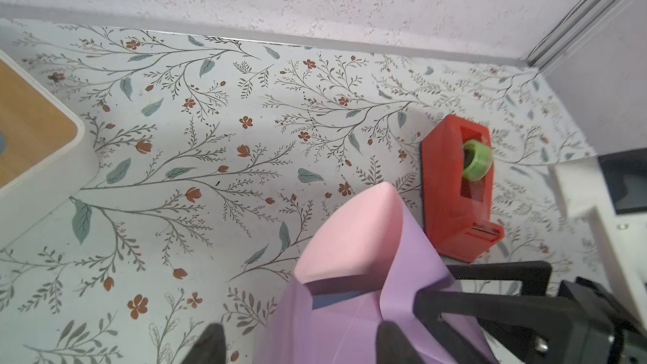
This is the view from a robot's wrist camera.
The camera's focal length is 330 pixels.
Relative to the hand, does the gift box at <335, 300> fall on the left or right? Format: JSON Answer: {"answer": "right"}
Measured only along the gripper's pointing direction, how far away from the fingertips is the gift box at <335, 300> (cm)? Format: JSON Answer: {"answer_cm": 7}
